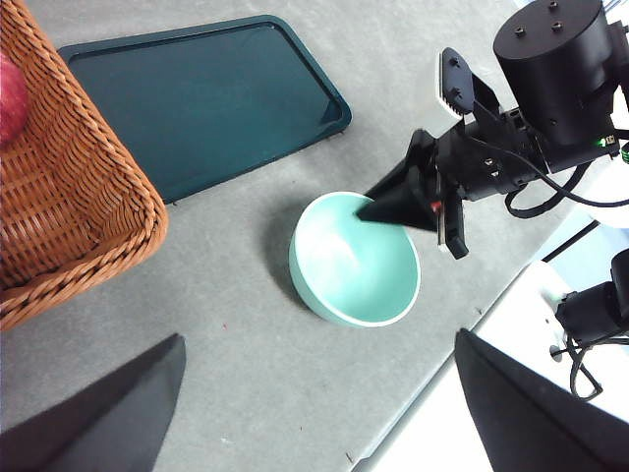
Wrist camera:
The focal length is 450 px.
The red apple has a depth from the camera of 282 mm.
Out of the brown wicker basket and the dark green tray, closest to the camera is the brown wicker basket.
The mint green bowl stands 51 mm high.
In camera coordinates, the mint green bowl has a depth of 430 mm.
